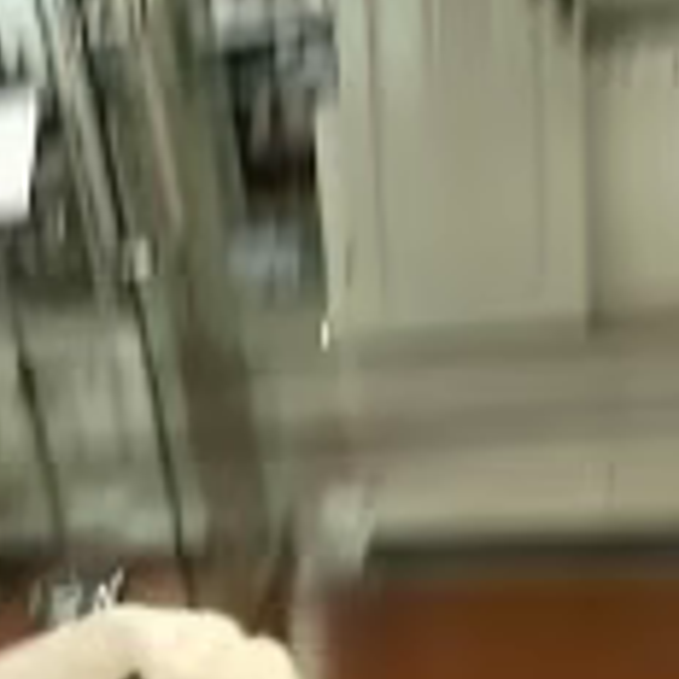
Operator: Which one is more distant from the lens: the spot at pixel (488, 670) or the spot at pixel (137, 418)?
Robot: The spot at pixel (137, 418)
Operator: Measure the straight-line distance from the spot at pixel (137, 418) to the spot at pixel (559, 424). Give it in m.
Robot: 0.93 meters
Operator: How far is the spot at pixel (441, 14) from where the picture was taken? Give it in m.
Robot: 2.74 meters
